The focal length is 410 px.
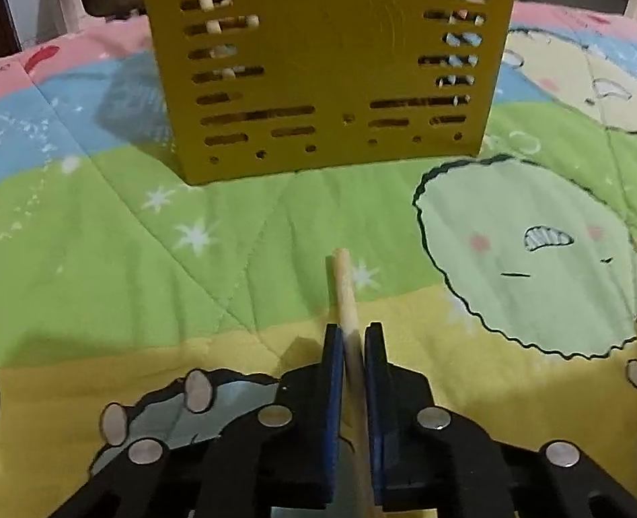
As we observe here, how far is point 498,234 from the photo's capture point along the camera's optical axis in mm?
163

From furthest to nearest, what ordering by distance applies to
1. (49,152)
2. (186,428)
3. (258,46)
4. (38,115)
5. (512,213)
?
(38,115) > (49,152) > (512,213) > (258,46) > (186,428)

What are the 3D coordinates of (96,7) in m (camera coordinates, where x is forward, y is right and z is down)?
(0.773, -0.560, -0.597)

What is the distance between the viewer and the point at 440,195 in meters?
0.177

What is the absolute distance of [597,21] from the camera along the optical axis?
32.9 centimetres

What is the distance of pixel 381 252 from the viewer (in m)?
0.160

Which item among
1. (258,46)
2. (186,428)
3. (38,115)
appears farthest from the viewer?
(38,115)

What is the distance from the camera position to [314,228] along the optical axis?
0.168 meters

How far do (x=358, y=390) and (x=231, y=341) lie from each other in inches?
1.87

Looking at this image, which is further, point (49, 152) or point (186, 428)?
point (49, 152)

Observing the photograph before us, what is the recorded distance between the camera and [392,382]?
95mm

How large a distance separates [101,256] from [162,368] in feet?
0.197

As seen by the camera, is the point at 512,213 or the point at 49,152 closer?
the point at 512,213

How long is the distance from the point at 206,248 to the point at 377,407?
103 mm

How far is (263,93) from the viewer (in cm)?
16.0

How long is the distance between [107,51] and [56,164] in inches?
5.17

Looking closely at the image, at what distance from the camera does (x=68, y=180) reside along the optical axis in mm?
187

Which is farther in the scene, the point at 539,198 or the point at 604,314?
the point at 539,198

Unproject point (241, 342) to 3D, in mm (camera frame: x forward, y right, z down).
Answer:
(140, -27, 29)

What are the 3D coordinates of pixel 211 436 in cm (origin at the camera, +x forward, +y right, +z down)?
(12.0, -3.4, 5.6)

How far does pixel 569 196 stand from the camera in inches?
6.99

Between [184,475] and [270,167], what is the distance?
0.145m

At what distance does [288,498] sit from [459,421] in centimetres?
3.7
